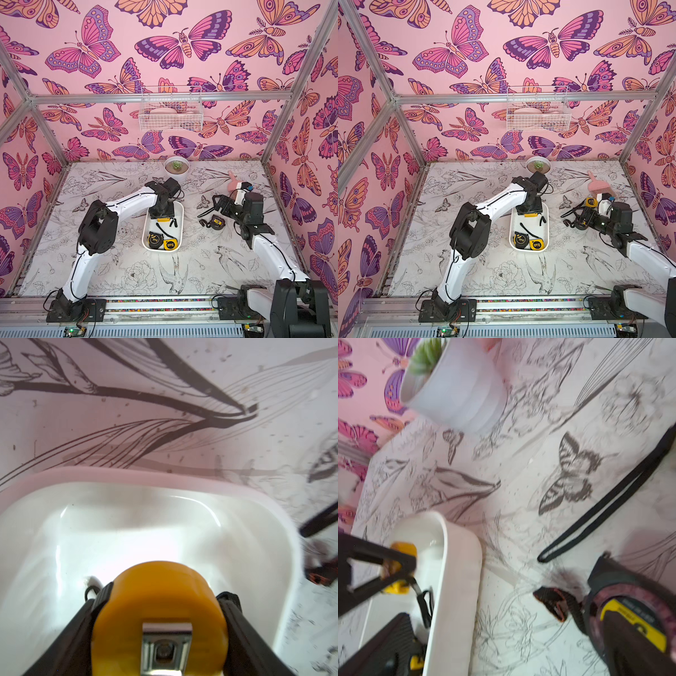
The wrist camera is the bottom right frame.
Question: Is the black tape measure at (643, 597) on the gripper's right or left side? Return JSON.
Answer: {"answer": "right"}

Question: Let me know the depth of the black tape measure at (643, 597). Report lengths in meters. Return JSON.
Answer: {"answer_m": 0.13}

